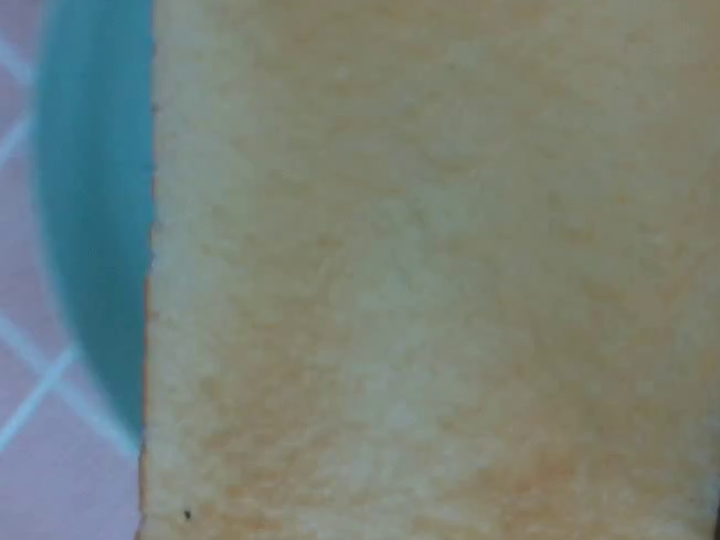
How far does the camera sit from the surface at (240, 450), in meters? 0.144 m
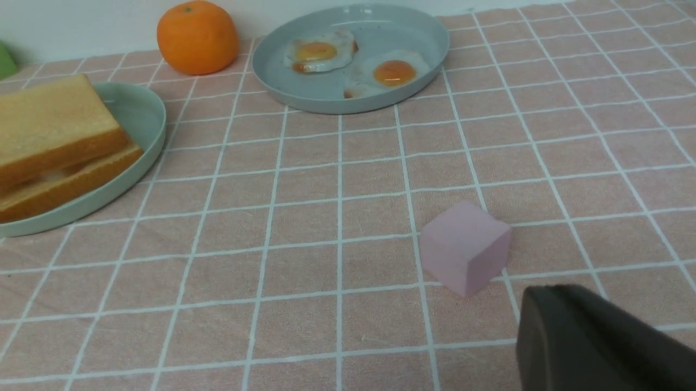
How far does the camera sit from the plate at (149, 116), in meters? 0.435 m
